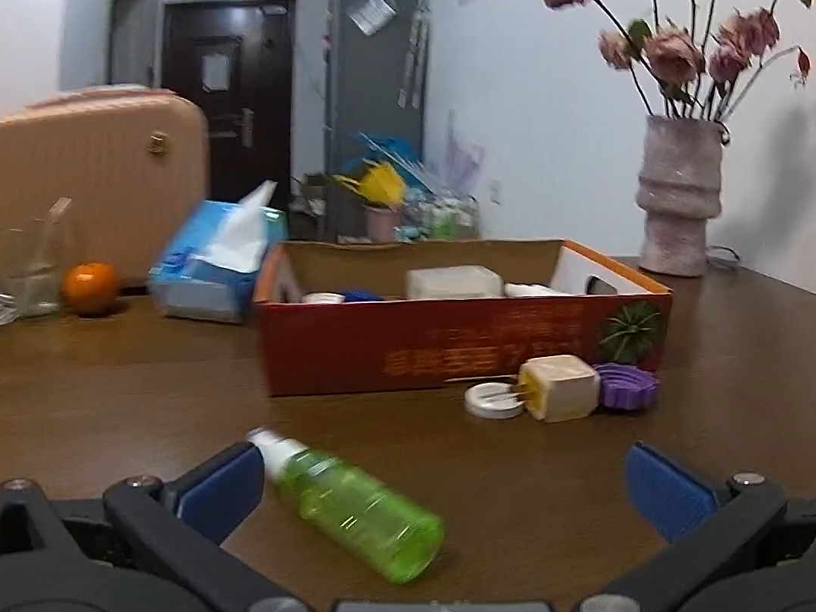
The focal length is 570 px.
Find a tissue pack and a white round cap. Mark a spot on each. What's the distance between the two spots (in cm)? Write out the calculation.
Tissue pack: at (218, 263), depth: about 50.6 cm
White round cap: at (492, 402), depth: about 38.8 cm
Gap in the image plane: about 26.9 cm
Depth gap = 50.6 - 38.8 = 11.8 cm
Total distance = sqrt(gap in the image plane^2 + depth gap^2) = sqrt(26.9^2 + 11.8^2) = 29.4 cm
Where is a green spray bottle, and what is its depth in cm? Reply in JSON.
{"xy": [356, 514], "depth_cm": 24.0}
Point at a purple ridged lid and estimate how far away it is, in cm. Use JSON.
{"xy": [629, 385], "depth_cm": 38.9}
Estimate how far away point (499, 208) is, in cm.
212.3
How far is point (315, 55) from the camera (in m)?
4.437
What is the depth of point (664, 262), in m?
0.815
